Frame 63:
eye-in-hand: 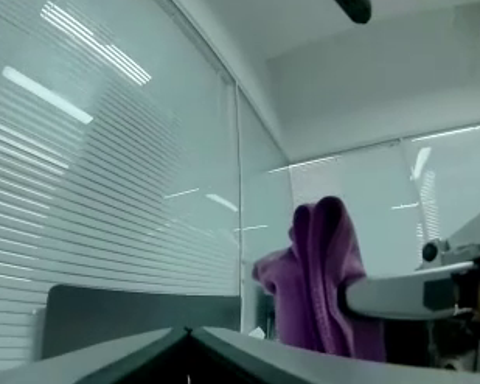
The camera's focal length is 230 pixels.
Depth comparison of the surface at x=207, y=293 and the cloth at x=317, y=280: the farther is the surface at x=207, y=293.
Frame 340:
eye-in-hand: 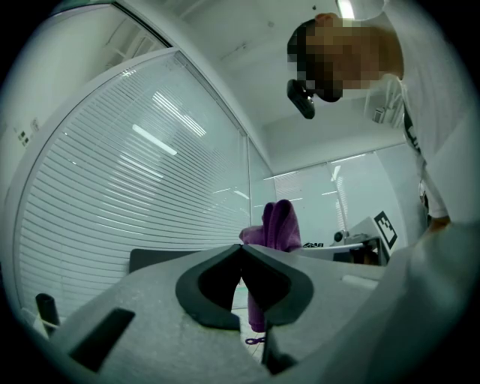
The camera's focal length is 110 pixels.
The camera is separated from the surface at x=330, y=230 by 1.516 meters.
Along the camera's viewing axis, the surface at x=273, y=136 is 2.516 meters out.
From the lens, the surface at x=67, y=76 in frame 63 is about 0.485 meters away.
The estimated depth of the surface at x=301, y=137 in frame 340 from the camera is 2.148 meters.
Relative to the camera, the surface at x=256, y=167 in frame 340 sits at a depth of 1.522 meters.
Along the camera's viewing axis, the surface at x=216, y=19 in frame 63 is 1.576 meters out.
